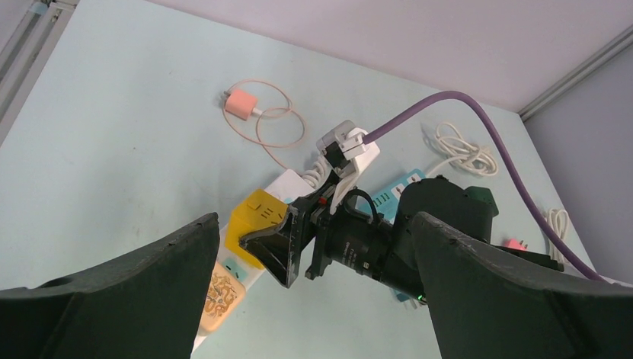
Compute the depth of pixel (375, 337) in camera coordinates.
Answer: Roughly 46.3 cm
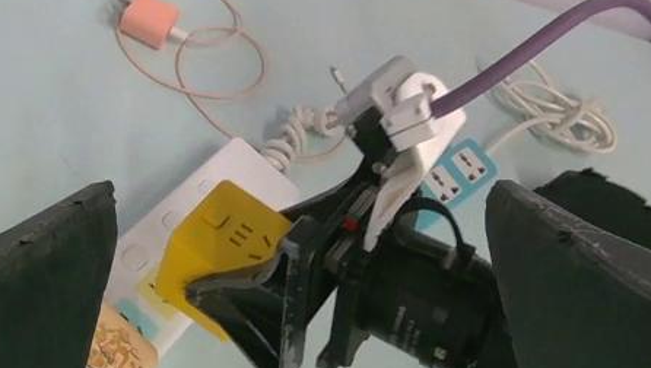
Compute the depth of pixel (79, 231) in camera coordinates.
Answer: Roughly 12.5 cm
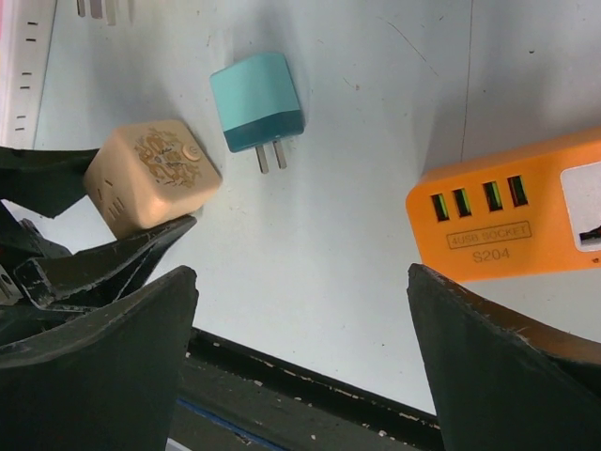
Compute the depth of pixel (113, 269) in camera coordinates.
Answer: Roughly 21.9 cm
